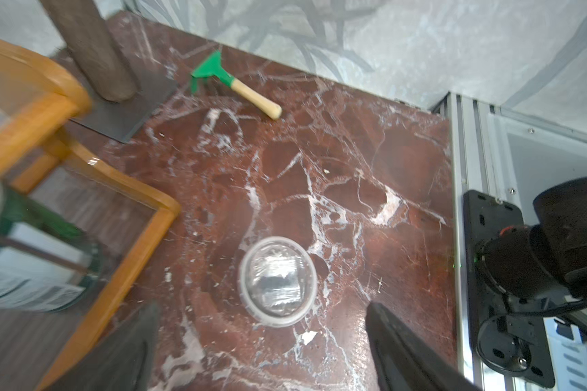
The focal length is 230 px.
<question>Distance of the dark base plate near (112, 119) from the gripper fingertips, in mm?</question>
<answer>370</answer>
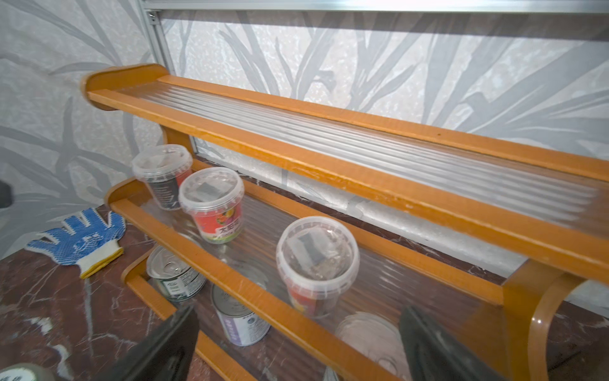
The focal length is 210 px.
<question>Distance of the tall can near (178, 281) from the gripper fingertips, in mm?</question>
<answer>298</answer>
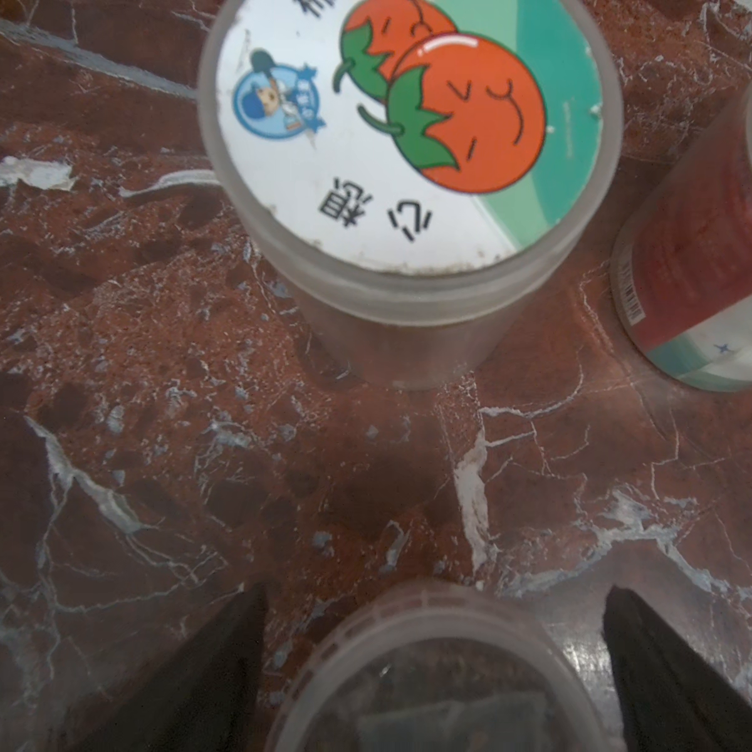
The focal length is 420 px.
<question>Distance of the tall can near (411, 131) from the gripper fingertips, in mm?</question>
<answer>95</answer>
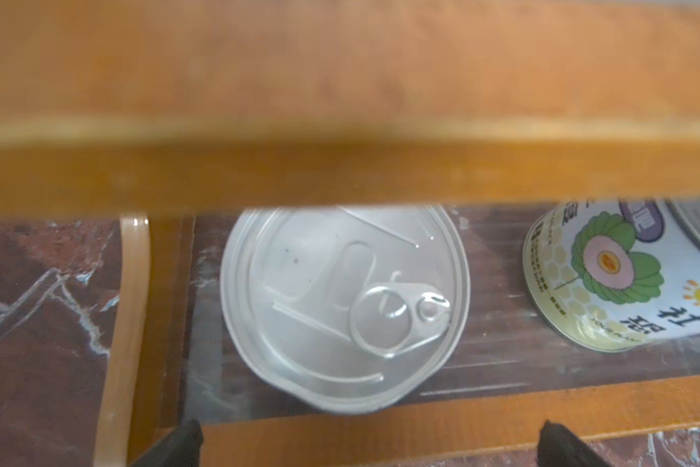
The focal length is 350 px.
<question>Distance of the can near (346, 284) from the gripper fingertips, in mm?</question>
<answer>42</answer>
